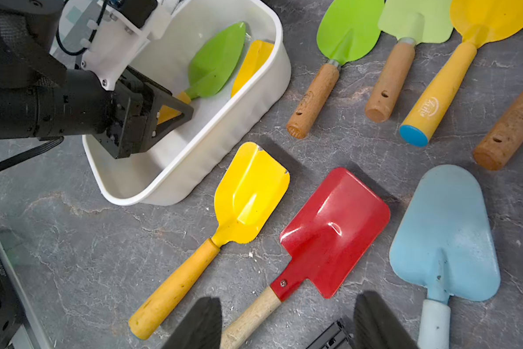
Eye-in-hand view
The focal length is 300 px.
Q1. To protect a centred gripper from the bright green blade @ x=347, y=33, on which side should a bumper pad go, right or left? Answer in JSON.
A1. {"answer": "right"}

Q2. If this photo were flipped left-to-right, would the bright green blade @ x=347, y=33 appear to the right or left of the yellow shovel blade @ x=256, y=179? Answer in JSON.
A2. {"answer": "left"}

